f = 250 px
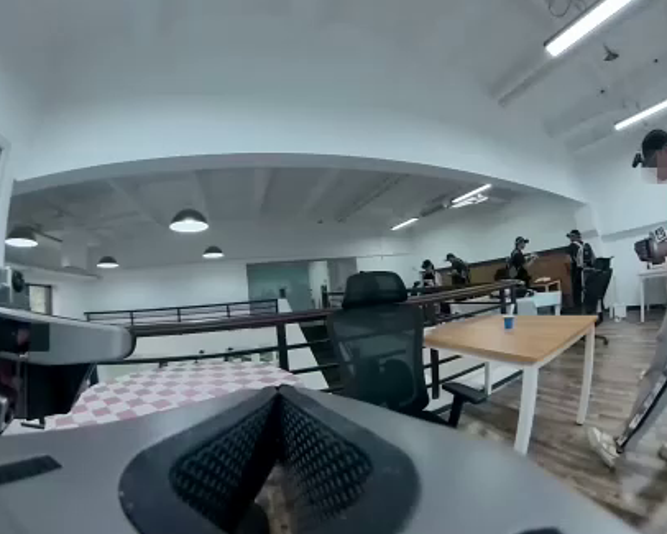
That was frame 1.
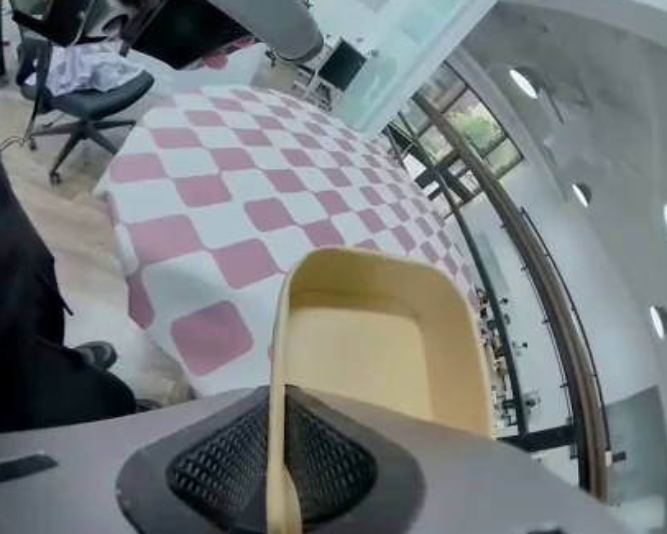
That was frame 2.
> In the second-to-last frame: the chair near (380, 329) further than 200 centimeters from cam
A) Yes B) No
B) No
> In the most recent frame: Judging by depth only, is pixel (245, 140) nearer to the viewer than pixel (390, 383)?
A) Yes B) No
B) No
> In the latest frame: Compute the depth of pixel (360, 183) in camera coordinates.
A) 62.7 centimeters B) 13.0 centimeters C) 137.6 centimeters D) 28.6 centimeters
A) 62.7 centimeters
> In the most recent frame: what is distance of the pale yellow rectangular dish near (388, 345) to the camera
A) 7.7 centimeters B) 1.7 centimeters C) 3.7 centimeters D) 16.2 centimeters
D) 16.2 centimeters
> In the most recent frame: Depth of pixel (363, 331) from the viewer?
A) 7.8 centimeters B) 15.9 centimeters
B) 15.9 centimeters
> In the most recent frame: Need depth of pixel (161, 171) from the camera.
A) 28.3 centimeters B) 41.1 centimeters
A) 28.3 centimeters
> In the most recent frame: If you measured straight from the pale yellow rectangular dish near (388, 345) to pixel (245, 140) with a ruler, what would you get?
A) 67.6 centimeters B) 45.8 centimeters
B) 45.8 centimeters
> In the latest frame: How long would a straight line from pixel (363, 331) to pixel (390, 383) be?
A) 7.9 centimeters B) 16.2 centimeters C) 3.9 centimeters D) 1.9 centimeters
C) 3.9 centimeters
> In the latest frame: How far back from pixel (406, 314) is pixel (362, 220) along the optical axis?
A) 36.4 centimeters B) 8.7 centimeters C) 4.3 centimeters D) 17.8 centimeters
A) 36.4 centimeters
